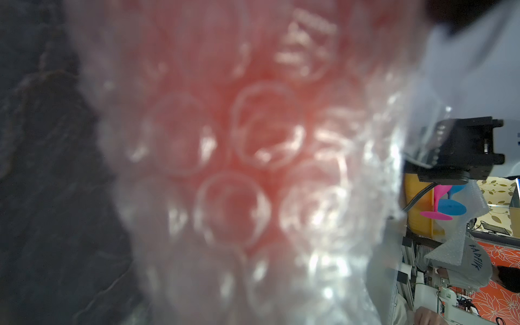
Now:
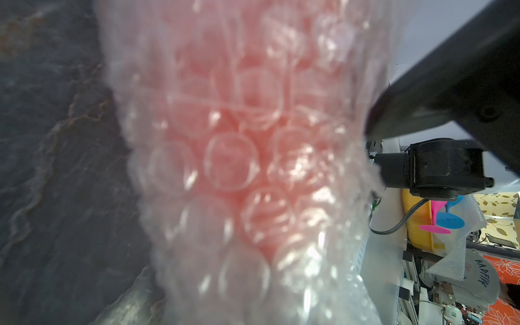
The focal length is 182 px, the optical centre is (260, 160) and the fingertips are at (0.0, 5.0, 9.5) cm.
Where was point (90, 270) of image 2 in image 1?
[77, 253]
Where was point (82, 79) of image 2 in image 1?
[54, 24]
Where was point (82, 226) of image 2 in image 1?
[65, 203]
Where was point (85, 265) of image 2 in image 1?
[71, 247]
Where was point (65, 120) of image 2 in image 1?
[36, 74]
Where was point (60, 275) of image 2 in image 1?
[41, 258]
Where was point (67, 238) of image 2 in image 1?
[47, 216]
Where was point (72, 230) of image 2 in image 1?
[53, 207]
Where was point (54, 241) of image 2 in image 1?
[30, 219]
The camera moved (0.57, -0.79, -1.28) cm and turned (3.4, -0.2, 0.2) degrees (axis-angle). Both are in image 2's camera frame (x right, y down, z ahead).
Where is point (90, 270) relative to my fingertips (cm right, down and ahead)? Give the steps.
Match in image 1: (77, 253)
Lens distortion: small
With the camera's turn undone = (77, 253) rotated by (-3.4, 0.2, -0.2) degrees = (73, 267)
Disparity in x = 73 - 90 = -17 px
Pixels from centre = 73 - 260 = -187 px
Depth = (focal length × move right - pixels from centre × move ahead) / disparity = (182 × 0.57 - (-187) × (-1.28)) / (-17) = (103.74 - 239.36) / (-17) = -135.62 / (-17) = 8.0 cm
Right of the camera ≈ -7.6 cm
Down from the camera ≈ 4.5 cm
From the fingertips = (right, down, depth) - fingertips = (-7.6, 4.5, 8.0) - (0.0, 5.0, 9.5) = (-7.6, -0.5, -1.5) cm
Would closing now pinch that exact spot? no
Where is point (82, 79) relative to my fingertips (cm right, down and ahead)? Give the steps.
Match in image 1: (54, 24)
Lens distortion: small
With the camera's turn undone = (54, 24) rotated by (-3.4, 0.2, -0.2) degrees = (63, 41)
Disparity in y = 41 - 79 = -38 px
Pixels from centre = 41 - 160 = -119 px
Depth = (focal length × move down - pixels from centre × move ahead) / disparity = (182 × (-0.79) - (-119) × (-1.28)) / (-38) = (-143.78 - 152.32) / (-38) = -296.1 / (-38) = 7.8 cm
Right of the camera ≈ -7.7 cm
Down from the camera ≈ -3.2 cm
From the fingertips = (right, down, depth) - fingertips = (-7.7, -3.2, 7.8) - (0.0, 5.0, 9.5) = (-7.7, -8.2, -1.7) cm
Would closing now pinch that exact spot? no
